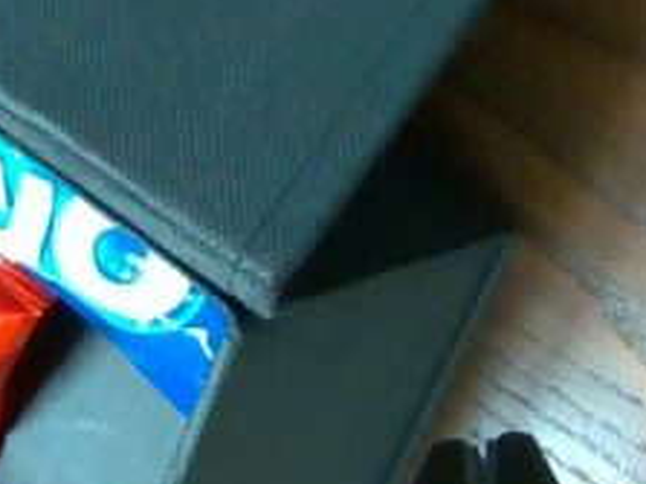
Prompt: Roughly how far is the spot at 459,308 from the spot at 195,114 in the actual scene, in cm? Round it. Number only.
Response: 7

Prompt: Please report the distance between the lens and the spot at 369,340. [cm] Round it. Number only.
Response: 14

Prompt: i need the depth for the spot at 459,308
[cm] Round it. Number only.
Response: 17

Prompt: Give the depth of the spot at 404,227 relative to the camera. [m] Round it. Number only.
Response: 0.15

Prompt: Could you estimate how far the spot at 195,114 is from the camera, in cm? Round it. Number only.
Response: 11

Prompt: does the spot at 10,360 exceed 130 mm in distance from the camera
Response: Yep

